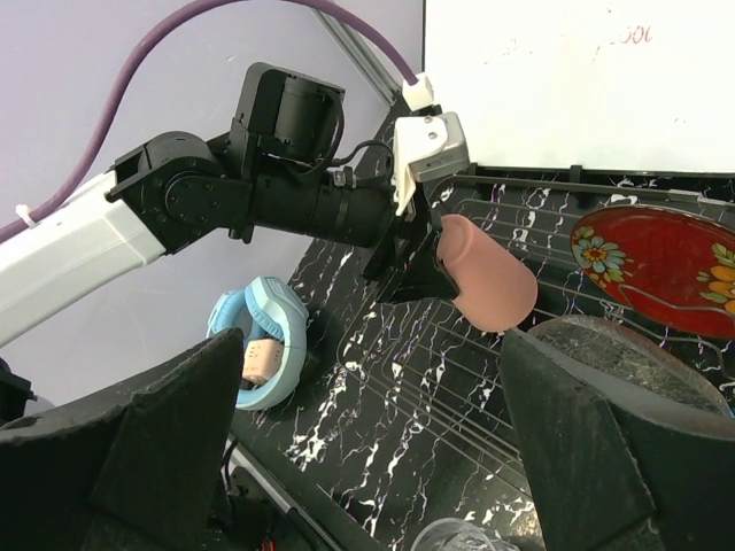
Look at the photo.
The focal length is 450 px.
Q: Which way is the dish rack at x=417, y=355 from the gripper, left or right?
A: right
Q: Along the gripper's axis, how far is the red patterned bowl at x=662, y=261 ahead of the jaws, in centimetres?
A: 15.7
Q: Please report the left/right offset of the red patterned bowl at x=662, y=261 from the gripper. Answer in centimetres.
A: right 23.2
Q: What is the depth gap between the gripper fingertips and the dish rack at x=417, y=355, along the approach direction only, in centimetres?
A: 21.2
